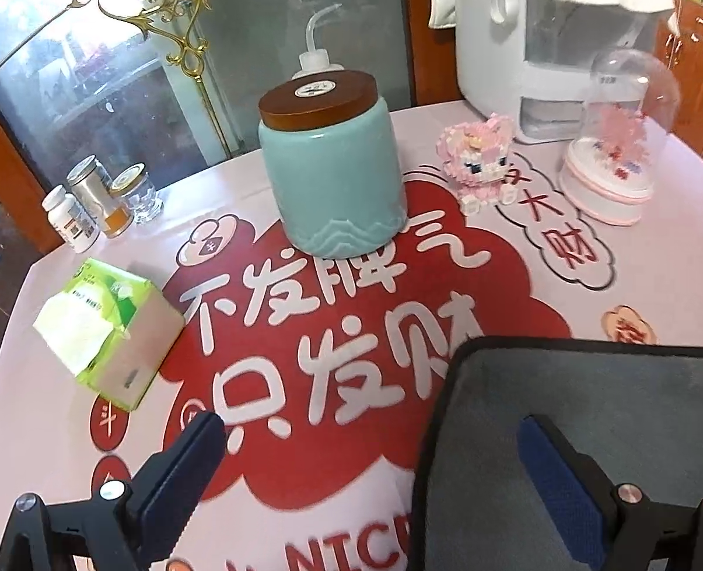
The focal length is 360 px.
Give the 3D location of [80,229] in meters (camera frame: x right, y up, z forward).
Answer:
(-0.388, 0.089, 0.403)

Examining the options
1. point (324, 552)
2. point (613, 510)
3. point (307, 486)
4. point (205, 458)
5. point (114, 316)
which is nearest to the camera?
point (613, 510)

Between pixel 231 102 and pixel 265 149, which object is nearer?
pixel 265 149

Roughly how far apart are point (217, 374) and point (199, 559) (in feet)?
0.476

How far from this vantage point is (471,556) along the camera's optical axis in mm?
142

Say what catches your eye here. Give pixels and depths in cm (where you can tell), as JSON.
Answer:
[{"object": "grey towel", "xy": [603, 416], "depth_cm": 18.3}, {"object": "green tissue pack", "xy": [108, 334], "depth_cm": 22.7}, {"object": "glass dome ornament", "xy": [615, 153]}, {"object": "brown lid", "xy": [319, 102], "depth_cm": 21.9}, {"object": "white appliance", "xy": [545, 31], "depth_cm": 26.1}]

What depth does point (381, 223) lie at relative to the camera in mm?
284

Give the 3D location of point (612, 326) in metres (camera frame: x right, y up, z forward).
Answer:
(0.206, -0.029, 0.228)

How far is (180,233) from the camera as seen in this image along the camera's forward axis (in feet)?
1.264

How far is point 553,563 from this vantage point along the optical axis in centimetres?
13.0

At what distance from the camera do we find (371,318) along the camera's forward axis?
272 millimetres

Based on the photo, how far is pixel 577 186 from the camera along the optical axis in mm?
295

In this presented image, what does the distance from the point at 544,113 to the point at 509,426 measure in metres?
0.350

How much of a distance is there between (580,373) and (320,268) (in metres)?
0.225

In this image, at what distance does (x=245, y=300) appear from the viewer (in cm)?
30.4

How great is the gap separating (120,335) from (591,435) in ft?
1.116

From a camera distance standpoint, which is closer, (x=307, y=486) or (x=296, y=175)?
(x=307, y=486)

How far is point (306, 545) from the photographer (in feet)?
0.584
